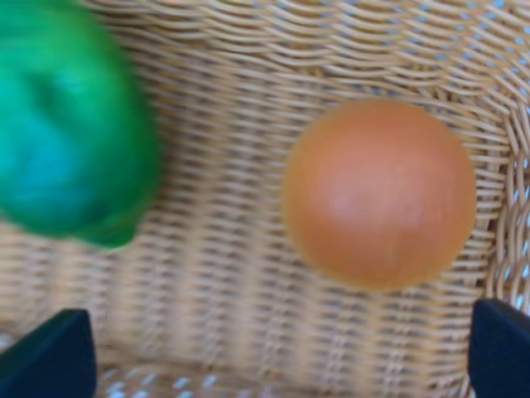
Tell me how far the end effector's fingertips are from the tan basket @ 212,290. about 3.5in
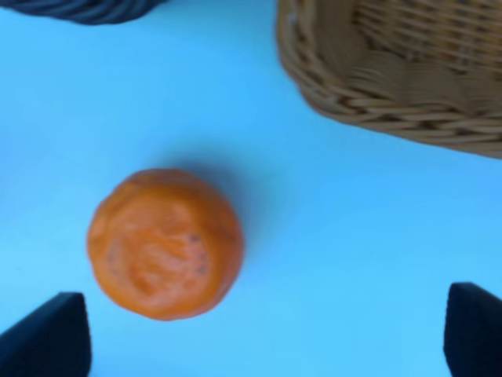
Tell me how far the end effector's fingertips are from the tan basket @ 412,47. about 6.7in
